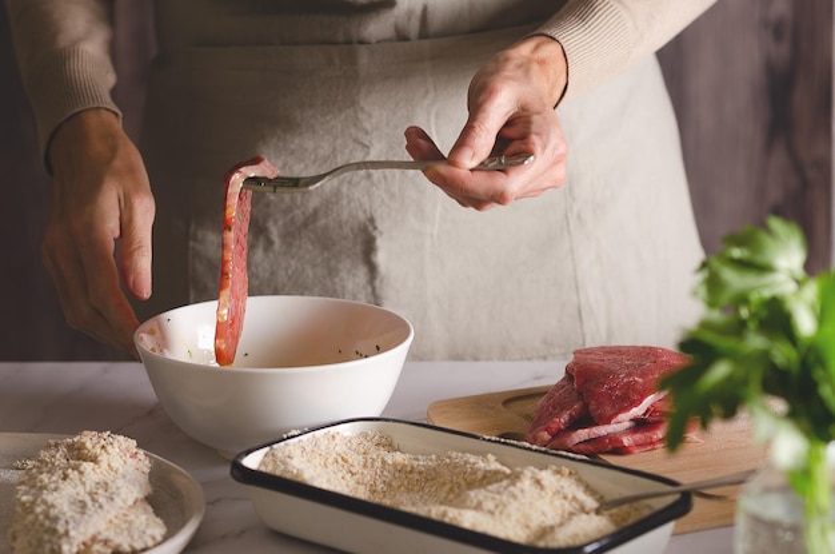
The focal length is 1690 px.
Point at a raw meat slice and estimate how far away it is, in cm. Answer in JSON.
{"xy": [236, 258], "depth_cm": 119.4}
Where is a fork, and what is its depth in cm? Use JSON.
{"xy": [370, 164], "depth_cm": 117.5}
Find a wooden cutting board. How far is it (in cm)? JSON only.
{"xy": [675, 466], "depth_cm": 108.1}
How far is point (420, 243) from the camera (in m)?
1.50
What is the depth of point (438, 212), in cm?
150.3
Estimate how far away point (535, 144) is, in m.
1.25
